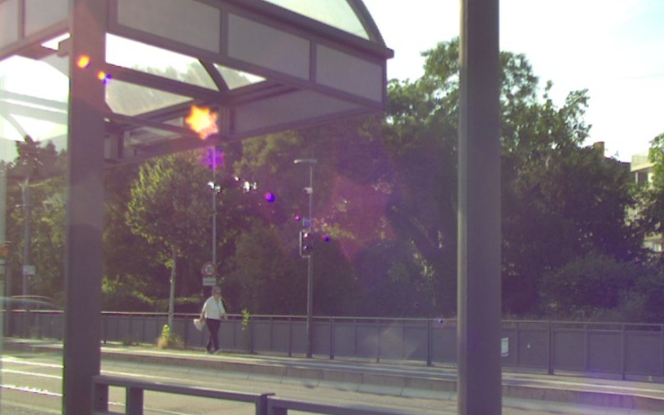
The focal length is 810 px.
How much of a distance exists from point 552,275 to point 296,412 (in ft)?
59.0

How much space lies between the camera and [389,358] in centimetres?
1731

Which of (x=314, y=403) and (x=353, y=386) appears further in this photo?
(x=353, y=386)

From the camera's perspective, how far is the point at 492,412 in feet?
37.8

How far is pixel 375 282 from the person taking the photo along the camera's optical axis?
37.8 meters

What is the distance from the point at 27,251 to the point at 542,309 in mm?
33771

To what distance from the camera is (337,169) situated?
31022 millimetres

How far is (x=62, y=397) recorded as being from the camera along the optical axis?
544 inches

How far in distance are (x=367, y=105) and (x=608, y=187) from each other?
103 ft

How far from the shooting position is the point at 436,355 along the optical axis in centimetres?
1643

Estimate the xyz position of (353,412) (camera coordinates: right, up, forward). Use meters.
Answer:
(0.32, -2.87, 11.52)

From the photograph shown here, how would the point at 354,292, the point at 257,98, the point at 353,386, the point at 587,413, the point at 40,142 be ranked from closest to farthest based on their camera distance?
the point at 257,98 → the point at 40,142 → the point at 587,413 → the point at 353,386 → the point at 354,292

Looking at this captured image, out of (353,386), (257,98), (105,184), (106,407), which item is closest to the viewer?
(105,184)

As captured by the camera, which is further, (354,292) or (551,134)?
(551,134)

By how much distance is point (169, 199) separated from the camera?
2186 centimetres

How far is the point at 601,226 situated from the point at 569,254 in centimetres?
267

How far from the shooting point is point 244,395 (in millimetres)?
13828

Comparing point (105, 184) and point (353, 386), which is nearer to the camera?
point (105, 184)

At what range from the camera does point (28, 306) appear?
167 feet

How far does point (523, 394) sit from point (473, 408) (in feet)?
2.60

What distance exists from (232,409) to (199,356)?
27.0 feet

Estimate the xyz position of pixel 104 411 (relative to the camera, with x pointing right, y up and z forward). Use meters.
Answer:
(-3.28, -2.87, 11.78)

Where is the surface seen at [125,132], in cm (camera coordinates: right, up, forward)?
(-152, 53, 618)
